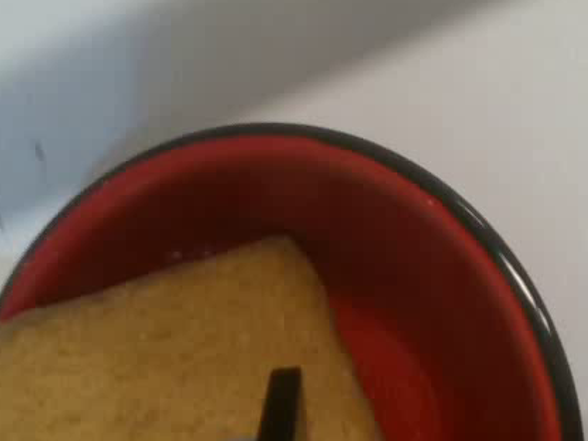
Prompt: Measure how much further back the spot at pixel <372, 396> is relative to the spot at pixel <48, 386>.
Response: 0.043 metres

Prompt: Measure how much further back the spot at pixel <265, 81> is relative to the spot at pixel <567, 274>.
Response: 0.038 metres

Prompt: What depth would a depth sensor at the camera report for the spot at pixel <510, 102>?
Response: 0.248 metres

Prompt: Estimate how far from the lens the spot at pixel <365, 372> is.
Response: 0.251 metres

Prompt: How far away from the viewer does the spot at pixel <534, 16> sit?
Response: 0.249 metres

